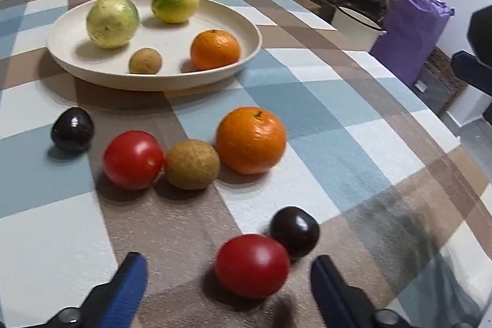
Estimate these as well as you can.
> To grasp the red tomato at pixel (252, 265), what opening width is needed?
1.2 inches.
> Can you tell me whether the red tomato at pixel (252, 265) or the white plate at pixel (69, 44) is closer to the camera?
The red tomato.
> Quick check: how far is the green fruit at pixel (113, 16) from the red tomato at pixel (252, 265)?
8.3 inches.
